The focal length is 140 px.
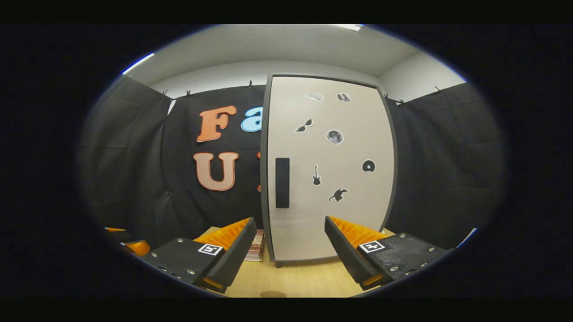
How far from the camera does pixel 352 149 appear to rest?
0.333 meters

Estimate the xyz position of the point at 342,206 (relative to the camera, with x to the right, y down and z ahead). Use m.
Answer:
(0.159, 0.112, 0.352)

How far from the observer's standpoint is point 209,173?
830 millimetres

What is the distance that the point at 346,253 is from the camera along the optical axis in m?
0.076

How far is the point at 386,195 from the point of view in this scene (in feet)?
1.125

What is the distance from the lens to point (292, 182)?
34.5 centimetres

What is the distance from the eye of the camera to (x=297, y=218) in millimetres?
360

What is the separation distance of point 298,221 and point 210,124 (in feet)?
2.935

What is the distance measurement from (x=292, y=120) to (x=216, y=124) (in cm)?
72.3

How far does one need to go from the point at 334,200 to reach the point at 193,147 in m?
0.941

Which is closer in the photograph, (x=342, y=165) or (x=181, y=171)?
(x=342, y=165)

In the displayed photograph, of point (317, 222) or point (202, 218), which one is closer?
point (317, 222)

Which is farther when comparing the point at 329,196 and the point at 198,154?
the point at 198,154

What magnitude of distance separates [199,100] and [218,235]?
1126 mm

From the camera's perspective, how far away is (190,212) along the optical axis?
80.8 cm

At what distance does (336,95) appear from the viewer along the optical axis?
12.54 inches

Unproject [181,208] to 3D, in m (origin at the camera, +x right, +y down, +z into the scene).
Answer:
(-0.822, 0.328, 0.761)

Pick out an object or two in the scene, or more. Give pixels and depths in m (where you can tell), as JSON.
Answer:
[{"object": "coaster", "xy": [273, 294]}, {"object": "wooden table", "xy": [304, 279]}, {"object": "door handle", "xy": [282, 183], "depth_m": 0.333}, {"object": "cabinet door", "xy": [329, 170], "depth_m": 0.341}]
